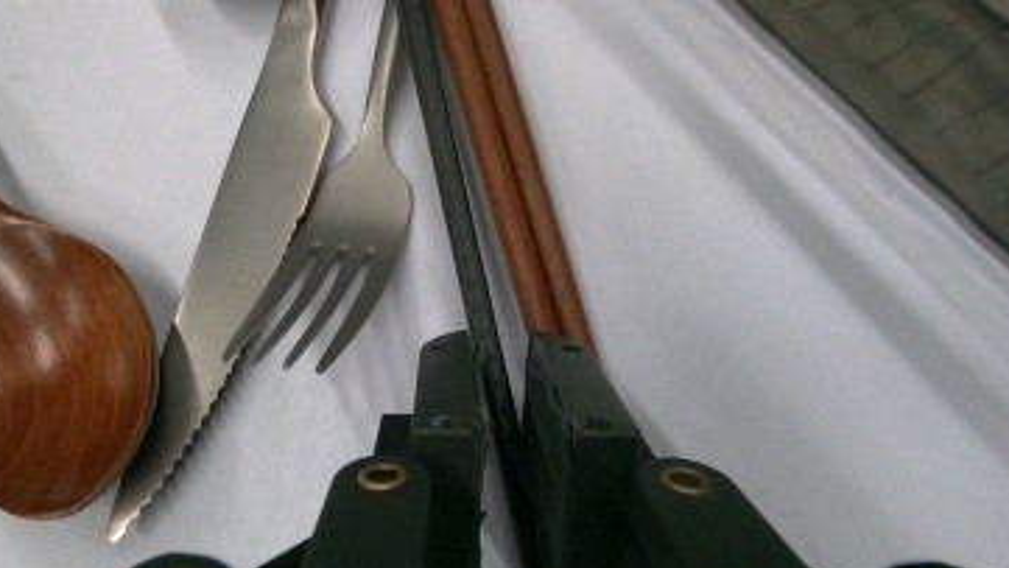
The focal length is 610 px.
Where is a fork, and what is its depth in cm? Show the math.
Location: (350, 236)
Opposite edges: (321, 180), (408, 219)
Size in pixels = √((408 - 321)² + (219 - 180)²) = 95 px
Real size ≈ 2.1 cm
Depth = focal length × real size / size in pixels = 610 × 2.1 / 95 = 13.5 cm
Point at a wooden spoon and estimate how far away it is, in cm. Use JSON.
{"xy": [46, 376], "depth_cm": 11.0}
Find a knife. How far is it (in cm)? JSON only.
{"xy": [272, 169], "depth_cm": 13.2}
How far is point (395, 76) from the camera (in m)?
0.143
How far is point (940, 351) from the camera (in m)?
0.111
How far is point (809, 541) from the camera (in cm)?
10.2
